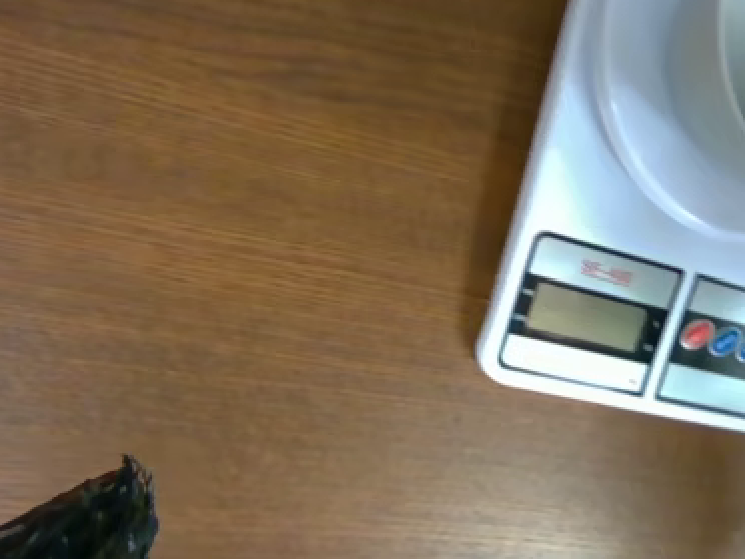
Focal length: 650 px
In a left-right flipped copy of this image, is the display to the right or left of the gripper? Answer: left
Would the display survive a crop that discards everything to the left of the gripper? Answer: yes
